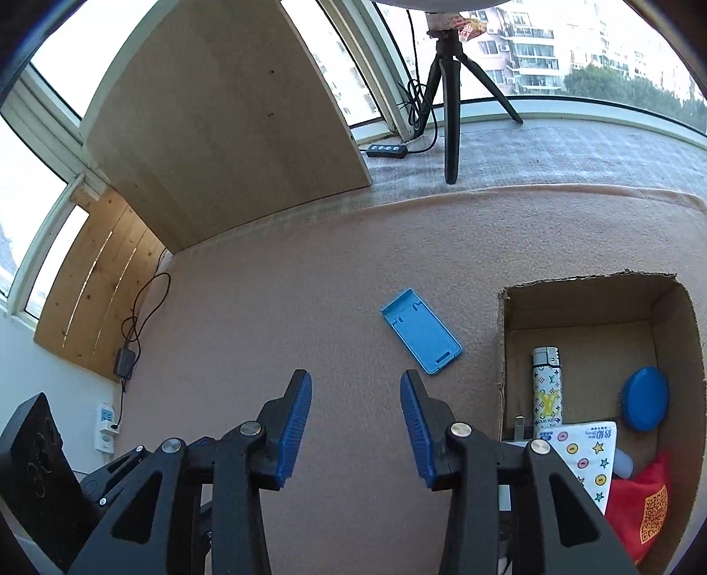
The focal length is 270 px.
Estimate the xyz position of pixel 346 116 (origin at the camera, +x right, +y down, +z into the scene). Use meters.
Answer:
(-0.015, -0.336, 0.396)

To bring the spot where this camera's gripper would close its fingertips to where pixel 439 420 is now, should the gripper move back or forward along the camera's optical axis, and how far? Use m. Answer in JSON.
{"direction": "back", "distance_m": 0.046}

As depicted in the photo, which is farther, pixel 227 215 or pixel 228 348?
pixel 227 215

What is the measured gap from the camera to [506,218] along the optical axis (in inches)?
9.48

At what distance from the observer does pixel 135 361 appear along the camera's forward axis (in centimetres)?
45.8

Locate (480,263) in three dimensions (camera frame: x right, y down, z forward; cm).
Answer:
(11.8, -4.1, 23.4)

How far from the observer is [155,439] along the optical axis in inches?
13.01

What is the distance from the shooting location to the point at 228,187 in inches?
15.44

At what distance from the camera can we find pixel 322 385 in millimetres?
252

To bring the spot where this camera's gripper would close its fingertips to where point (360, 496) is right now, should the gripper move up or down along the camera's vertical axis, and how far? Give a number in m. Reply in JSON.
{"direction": "down", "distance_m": 0.121}

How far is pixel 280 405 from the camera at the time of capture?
9.0 centimetres

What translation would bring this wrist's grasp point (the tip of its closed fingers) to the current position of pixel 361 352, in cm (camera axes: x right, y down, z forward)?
(0.5, 0.5, 12.0)

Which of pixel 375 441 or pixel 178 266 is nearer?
pixel 375 441

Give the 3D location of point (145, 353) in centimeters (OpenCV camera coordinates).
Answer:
(-44.7, 9.8, 45.2)

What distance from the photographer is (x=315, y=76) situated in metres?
0.231

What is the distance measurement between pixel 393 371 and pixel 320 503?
140 millimetres

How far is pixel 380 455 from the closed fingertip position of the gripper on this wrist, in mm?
113

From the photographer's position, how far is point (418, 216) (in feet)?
0.949

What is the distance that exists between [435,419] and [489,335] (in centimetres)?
14.8

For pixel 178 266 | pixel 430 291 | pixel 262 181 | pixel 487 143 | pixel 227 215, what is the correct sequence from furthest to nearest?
1. pixel 178 266
2. pixel 227 215
3. pixel 262 181
4. pixel 487 143
5. pixel 430 291

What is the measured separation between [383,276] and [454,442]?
216 mm

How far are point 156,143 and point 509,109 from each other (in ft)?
1.887

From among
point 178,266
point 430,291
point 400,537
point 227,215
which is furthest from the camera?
point 178,266

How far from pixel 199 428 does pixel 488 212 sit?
17.28 inches

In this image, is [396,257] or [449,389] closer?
[449,389]

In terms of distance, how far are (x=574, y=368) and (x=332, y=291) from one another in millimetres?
246

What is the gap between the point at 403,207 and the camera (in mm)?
304
